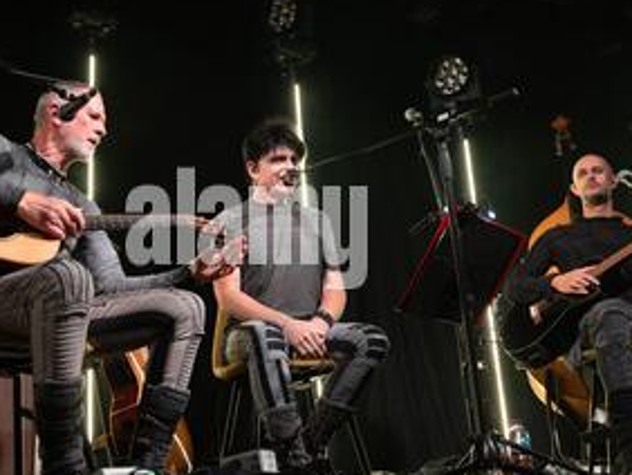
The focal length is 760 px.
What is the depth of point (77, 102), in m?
2.361
